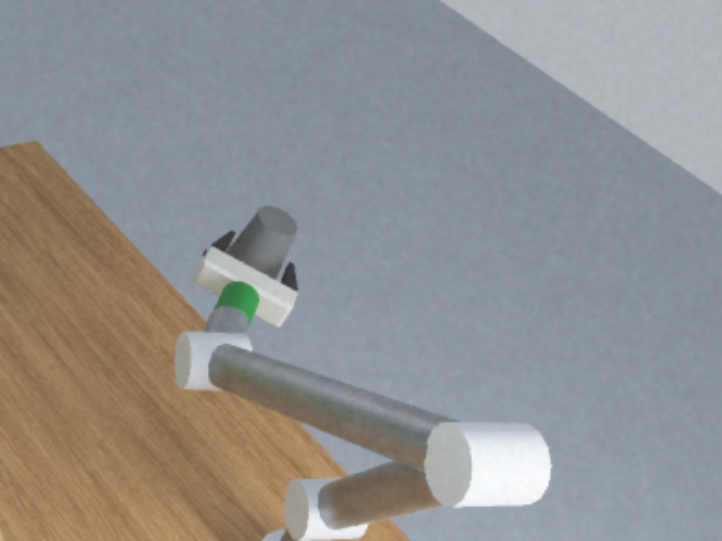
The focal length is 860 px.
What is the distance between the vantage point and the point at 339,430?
0.74 meters

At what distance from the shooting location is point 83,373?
105.9cm

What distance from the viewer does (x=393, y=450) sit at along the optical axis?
69.1 cm

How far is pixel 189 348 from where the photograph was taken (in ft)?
2.84

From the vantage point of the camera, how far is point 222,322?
36.18 inches

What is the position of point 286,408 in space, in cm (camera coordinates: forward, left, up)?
(78.4, 6.9, -12.8)

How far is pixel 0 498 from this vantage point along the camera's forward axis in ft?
2.90

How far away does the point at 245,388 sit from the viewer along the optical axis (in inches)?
32.37

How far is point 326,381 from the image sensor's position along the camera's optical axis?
2.521 ft

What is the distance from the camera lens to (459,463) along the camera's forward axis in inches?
24.70
